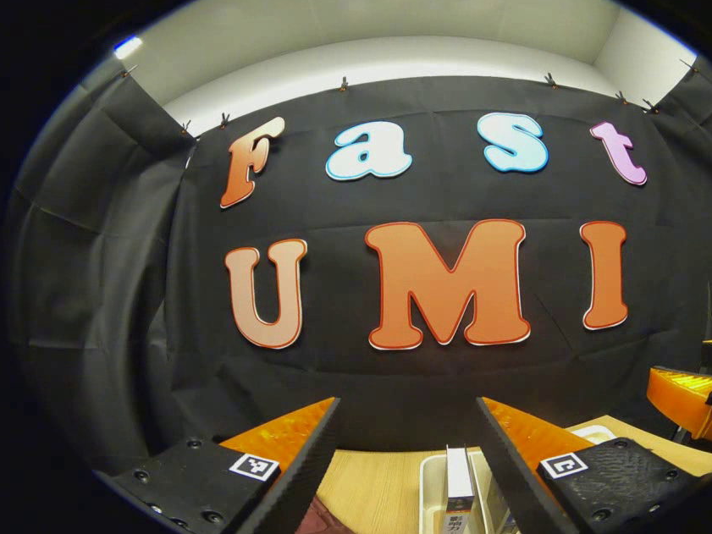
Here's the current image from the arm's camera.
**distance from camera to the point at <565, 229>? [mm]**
417 mm

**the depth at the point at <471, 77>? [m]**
0.512 m

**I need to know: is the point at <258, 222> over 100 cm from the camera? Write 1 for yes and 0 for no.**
0

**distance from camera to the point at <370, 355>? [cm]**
49.1 cm

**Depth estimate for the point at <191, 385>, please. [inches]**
23.5 in

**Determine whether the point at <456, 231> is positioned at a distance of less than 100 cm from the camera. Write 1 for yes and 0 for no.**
1

